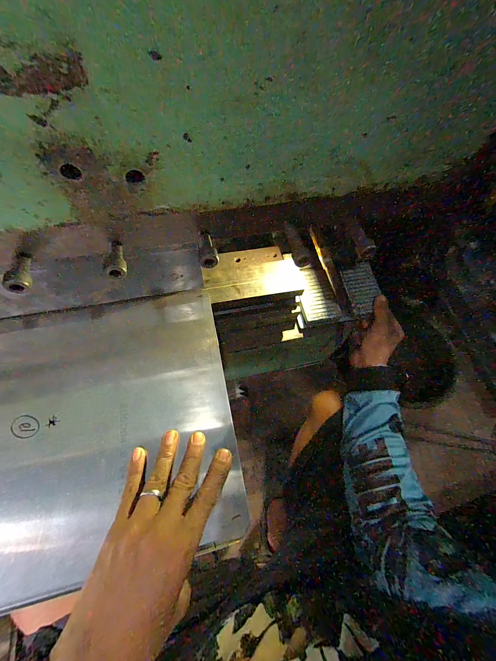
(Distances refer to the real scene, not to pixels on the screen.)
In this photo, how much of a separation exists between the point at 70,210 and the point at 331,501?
1.586 ft

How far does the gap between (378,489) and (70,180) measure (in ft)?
1.566

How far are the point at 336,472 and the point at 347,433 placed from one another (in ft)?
0.204

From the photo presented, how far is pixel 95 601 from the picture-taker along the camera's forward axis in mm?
181

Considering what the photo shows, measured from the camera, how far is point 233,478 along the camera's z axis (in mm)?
277

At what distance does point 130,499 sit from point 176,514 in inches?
1.97

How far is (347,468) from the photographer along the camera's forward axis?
1.318ft

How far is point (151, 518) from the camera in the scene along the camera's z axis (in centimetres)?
22.1

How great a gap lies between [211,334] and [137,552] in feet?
0.752

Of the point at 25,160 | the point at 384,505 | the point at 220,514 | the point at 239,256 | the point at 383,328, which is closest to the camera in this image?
the point at 25,160

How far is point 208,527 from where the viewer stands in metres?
0.254

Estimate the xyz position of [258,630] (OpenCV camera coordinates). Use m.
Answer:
(0.012, 0.355, 0.309)

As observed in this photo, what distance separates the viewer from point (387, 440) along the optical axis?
38.5 cm

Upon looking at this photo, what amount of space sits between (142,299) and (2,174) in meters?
0.222

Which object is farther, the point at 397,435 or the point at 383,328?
the point at 383,328

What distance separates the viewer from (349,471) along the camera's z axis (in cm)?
39.8

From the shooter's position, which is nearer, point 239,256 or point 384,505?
point 384,505

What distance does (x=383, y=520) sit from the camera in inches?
13.24

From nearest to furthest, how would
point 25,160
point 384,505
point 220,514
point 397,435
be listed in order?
point 25,160 < point 220,514 < point 384,505 < point 397,435

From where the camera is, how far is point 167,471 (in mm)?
265

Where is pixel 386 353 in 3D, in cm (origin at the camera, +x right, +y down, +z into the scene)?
(23.4, 3.8, 43.2)

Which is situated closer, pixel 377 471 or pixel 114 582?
pixel 114 582

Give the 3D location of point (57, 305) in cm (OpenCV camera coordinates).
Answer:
(-24.7, -3.3, 33.4)
